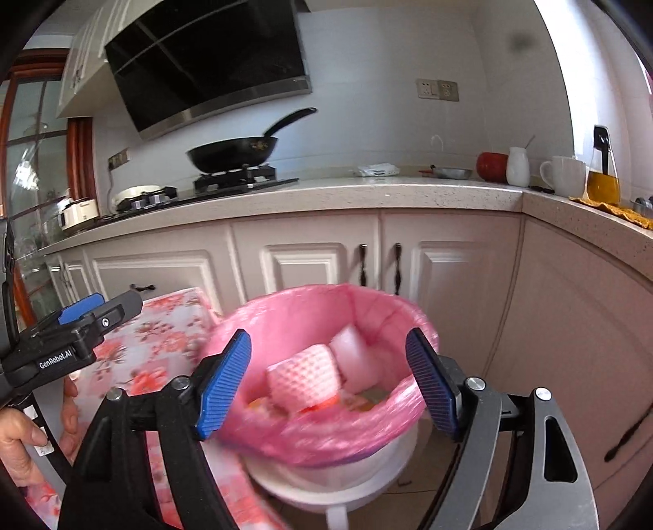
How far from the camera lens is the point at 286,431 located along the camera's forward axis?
0.472 ft

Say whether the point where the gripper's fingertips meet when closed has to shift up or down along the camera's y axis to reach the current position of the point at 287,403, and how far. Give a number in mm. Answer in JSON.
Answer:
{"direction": "down", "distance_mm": 110}

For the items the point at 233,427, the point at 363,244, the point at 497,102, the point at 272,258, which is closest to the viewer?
the point at 233,427

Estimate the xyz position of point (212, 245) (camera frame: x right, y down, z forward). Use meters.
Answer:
(-0.252, -0.053, 0.504)

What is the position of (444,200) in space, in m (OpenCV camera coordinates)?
(0.193, -0.115, 0.376)

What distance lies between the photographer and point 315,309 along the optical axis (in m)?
0.364

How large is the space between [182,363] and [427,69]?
118.9cm

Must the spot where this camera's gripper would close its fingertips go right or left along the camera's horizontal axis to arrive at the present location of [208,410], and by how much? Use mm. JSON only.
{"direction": "left", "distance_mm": 40}

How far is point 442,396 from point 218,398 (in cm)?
7.8

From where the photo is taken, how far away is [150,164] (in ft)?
3.354

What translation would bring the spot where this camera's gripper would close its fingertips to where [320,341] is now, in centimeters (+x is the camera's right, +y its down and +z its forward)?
(-1.4, 7.7, 25.4)

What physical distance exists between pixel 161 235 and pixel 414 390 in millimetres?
612

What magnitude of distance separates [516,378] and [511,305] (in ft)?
0.538

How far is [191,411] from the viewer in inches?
2.40

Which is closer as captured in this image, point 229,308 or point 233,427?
point 233,427

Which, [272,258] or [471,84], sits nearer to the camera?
[272,258]

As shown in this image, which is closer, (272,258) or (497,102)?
(272,258)

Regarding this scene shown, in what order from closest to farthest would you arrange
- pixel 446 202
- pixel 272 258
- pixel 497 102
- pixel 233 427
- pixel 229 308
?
pixel 233 427, pixel 446 202, pixel 272 258, pixel 229 308, pixel 497 102

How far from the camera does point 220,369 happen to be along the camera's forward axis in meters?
0.083

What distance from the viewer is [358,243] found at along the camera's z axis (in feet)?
1.502

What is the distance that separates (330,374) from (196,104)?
1124 millimetres

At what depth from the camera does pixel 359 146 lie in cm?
88.8

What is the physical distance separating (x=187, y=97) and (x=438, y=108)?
1.031 metres

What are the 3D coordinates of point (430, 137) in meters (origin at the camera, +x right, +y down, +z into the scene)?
(0.397, -0.517, 0.828)

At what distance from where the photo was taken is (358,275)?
1.578 feet

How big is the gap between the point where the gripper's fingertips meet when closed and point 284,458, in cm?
10.7

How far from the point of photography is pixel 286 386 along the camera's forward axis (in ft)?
0.803
